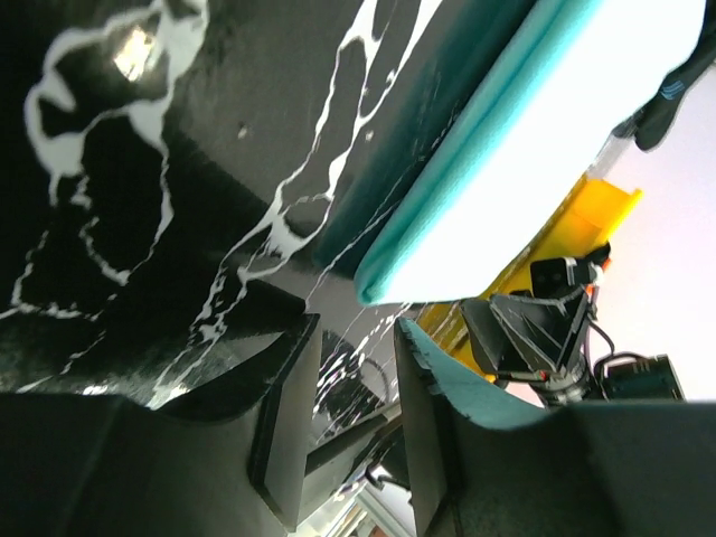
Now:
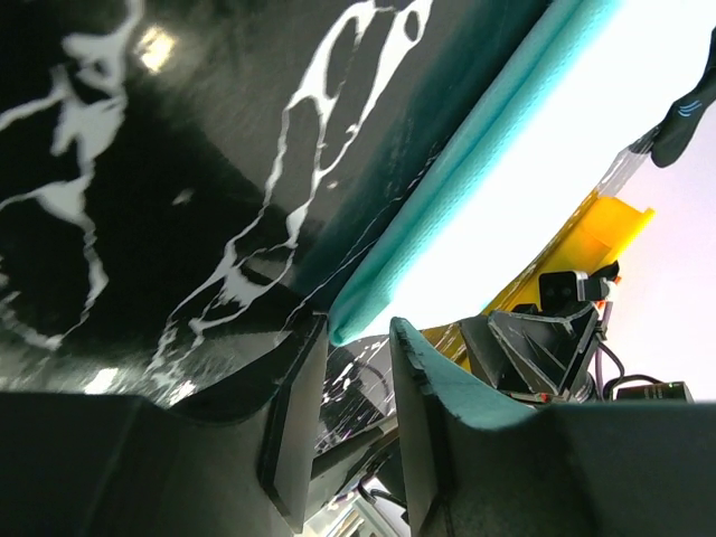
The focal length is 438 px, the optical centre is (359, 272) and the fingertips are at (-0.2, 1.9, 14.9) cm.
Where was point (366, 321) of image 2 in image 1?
[391, 283]
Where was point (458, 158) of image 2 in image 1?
[478, 117]
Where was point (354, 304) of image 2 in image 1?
[381, 265]
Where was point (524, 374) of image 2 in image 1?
[523, 353]
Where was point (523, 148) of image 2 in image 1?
[538, 106]
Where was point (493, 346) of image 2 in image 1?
[494, 328]
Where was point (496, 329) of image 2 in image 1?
[497, 311]
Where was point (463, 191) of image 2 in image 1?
[481, 153]
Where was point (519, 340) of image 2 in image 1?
[518, 321]
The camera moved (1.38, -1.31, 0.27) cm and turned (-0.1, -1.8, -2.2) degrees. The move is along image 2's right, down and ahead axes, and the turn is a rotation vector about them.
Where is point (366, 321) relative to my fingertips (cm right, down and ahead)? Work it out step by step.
In image 1: (391, 283)
Lens distortion: small
Corrected for the turn = (391, 283) rotated by (0.1, 1.8, 2.2) degrees = (404, 284)
Shift in x = 404 - 366 = 38 px
Pixels from centre = 404 - 359 = 45 px
Depth = (focal length × move right - pixels from centre × move ahead) / shift = (438 × 1.38 - 45 × 0.27) / 38 = (604.44 - 12.15) / 38 = 592.29 / 38 = 15.6 cm
Right of the camera = (x - centre x) × depth / focal length = (366 - 359) × 15.6 / 438 = 0.2 cm
Down from the camera = (y - centre y) × depth / focal length = (321 - 272) × 15.6 / 438 = 1.7 cm
Offset = (right, down, depth) - fingertips = (0.2, 1.7, 15.6) - (-0.2, 1.9, 14.9) = (0.4, -0.2, 0.7) cm
Between the fingers? maybe
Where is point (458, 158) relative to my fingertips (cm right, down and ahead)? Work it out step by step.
In image 1: (478, 117)
Lens distortion: small
Corrected for the turn = (478, 117) rotated by (0.1, 1.8, 2.2) degrees = (499, 120)
Shift in x = 499 - 458 = 41 px
Pixels from centre = 499 - 359 = 140 px
Depth = (focal length × move right - pixels from centre × move ahead) / shift = (438 × 1.38 - 140 × 0.27) / 41 = (604.44 - 37.8) / 41 = 566.64 / 41 = 13.8 cm
Right of the camera = (x - centre x) × depth / focal length = (458 - 359) × 13.8 / 438 = 3.1 cm
Down from the camera = (y - centre y) × depth / focal length = (158 - 272) × 13.8 / 438 = -3.6 cm
Offset = (right, down, depth) - fingertips = (3.1, -3.6, 13.8) - (-0.2, 1.9, 14.9) = (3.3, -5.5, -1.1) cm
Between the fingers? no
